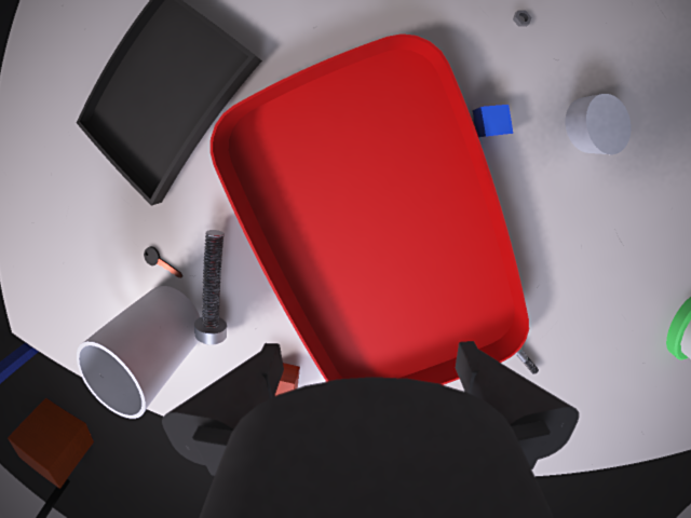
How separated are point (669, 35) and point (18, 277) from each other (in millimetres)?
849

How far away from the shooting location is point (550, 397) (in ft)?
0.266

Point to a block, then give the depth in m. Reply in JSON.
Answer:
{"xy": [492, 120], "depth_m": 0.204}

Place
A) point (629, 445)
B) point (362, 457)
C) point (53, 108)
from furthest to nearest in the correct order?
point (629, 445) → point (53, 108) → point (362, 457)

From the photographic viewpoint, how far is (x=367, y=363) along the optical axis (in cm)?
29.4

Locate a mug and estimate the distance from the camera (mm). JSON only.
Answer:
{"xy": [140, 349], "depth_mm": 212}

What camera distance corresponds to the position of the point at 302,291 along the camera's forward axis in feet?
0.907

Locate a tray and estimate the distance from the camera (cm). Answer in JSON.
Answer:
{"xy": [375, 213], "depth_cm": 25.1}

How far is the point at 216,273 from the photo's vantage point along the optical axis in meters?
0.262

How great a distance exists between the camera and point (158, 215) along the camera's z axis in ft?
0.884

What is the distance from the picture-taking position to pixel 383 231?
0.837 ft

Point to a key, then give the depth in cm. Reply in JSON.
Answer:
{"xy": [156, 259], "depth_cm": 27.9}

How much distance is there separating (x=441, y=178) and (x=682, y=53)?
0.324 meters

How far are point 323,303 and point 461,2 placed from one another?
0.897ft

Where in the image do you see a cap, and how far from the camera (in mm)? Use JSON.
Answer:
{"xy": [598, 124], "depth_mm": 185}

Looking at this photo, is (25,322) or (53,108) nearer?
(53,108)

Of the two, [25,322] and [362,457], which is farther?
[25,322]

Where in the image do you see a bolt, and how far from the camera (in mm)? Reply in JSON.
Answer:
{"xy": [209, 319], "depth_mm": 272}

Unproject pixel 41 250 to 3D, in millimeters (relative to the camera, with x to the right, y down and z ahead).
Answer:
(-383, -10, 297)

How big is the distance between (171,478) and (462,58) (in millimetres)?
2072

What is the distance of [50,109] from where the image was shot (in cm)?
24.3

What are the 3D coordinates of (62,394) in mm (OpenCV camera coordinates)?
(-1607, 736, 1287)

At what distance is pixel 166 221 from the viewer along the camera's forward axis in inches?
10.65
